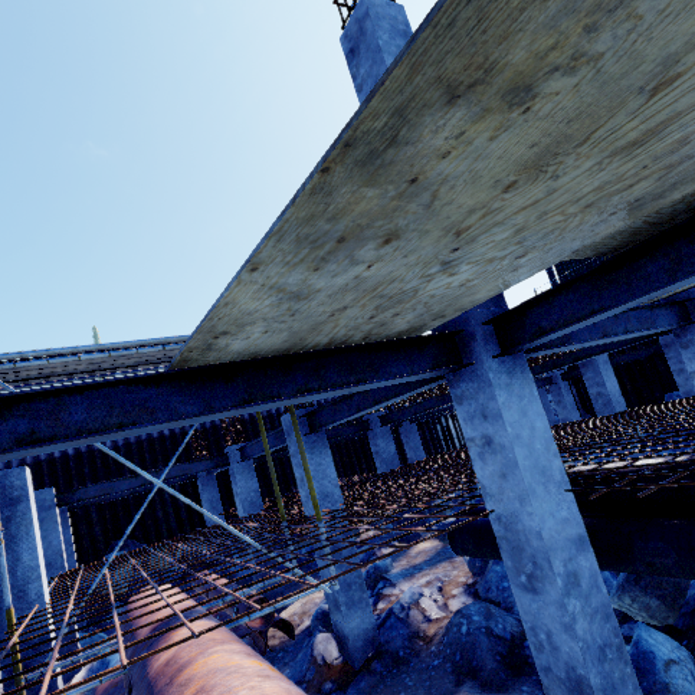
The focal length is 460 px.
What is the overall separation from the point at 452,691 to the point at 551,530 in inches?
153

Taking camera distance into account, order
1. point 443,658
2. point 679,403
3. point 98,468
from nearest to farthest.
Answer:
point 443,658 → point 679,403 → point 98,468

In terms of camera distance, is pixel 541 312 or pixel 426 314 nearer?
pixel 426 314

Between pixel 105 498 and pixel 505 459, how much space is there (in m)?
15.5

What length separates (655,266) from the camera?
11.7 feet

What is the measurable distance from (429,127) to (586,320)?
2959 mm

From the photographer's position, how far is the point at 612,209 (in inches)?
106

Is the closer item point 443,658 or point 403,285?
point 403,285

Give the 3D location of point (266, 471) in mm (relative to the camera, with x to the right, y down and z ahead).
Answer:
(-4144, 6387, 23014)

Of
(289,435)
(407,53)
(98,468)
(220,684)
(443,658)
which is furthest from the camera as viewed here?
(98,468)

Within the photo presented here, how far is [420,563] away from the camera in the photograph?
11.9 meters

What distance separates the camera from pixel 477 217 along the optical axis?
2.28 m

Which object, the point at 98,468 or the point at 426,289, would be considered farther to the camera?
the point at 98,468

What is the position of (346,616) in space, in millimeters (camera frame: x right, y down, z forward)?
(-33, 4922, 8082)

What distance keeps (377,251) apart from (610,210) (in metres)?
1.41

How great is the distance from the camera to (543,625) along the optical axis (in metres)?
4.38

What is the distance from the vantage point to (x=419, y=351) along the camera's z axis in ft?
15.4

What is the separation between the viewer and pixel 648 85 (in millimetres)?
1642

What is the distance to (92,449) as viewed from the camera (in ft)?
64.7

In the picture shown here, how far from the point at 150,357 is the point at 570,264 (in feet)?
75.0

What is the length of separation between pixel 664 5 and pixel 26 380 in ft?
25.3

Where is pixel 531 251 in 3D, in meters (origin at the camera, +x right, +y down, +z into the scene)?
(1.15, -0.59, 2.99)

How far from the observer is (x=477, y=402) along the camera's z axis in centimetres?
481
